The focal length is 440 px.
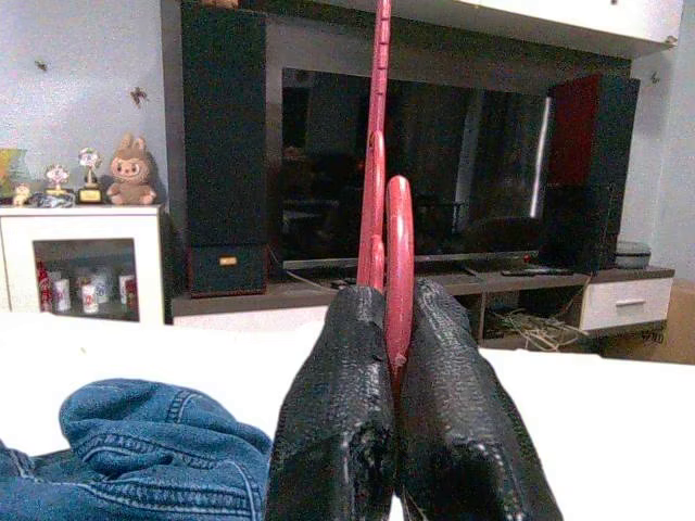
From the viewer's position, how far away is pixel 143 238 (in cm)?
119.5

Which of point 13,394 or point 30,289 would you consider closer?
point 13,394

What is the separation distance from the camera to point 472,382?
64mm

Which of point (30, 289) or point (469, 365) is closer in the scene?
point (469, 365)

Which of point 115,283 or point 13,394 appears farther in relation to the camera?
point 115,283

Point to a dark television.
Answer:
(424, 163)

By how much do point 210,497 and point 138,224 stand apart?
3.688 feet

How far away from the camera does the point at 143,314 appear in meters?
1.220

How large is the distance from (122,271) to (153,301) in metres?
0.152

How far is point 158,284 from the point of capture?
1221mm

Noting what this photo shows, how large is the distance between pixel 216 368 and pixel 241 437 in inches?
8.57

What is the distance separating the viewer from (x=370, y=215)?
0.122 metres

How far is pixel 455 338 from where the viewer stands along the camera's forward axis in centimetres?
7.4

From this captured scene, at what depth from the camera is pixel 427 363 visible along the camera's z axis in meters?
0.069

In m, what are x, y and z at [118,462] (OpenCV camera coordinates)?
(-0.130, 0.118, 0.242)

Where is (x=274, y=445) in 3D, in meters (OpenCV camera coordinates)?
(-0.011, 0.028, 0.062)

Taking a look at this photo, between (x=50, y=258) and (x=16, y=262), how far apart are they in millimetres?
76

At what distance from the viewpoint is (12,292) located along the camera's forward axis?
44.10 inches
